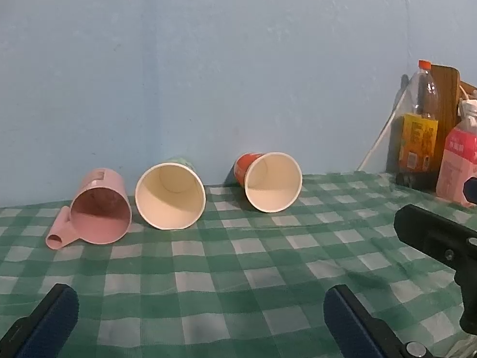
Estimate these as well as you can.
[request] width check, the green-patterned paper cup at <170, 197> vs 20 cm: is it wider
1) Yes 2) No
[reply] 2)
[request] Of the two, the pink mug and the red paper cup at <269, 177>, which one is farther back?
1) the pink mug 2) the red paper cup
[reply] 2)
